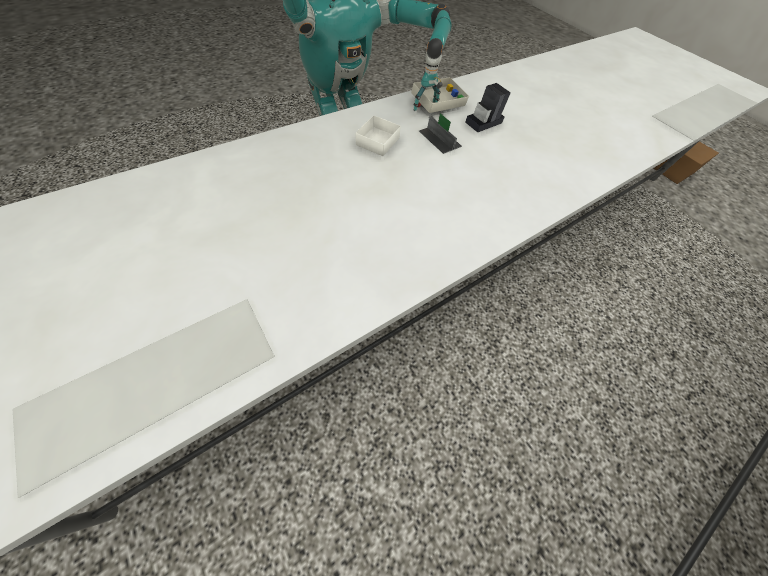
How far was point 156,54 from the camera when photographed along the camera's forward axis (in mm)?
3108

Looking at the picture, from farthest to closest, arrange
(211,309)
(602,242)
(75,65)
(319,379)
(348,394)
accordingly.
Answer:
(75,65)
(602,242)
(348,394)
(319,379)
(211,309)

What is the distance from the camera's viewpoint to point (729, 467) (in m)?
1.507

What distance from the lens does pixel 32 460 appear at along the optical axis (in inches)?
25.78

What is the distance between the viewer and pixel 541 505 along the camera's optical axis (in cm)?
136.6

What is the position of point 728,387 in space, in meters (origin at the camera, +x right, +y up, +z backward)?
(2.139, -0.618, -1.723)

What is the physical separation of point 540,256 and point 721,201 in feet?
6.825

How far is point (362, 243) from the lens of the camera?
1.034 meters

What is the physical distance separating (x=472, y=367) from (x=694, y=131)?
183.7 cm

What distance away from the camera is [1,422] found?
690 millimetres

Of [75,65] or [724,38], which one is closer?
[75,65]

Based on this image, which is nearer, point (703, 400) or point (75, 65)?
point (703, 400)

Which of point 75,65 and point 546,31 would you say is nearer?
point 75,65

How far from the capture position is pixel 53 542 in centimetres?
118.1

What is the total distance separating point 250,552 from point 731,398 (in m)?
2.784

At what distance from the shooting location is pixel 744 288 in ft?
6.914

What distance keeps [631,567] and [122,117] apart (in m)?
4.717

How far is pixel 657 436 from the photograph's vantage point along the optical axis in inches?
61.29

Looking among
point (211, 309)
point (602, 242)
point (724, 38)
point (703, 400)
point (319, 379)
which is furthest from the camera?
point (724, 38)

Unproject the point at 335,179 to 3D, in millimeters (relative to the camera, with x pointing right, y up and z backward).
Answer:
(-207, 464, -1187)

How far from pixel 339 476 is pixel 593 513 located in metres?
1.262

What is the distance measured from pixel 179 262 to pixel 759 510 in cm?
292.9

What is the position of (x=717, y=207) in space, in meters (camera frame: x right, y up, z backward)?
(3.048, 0.736, -2.537)
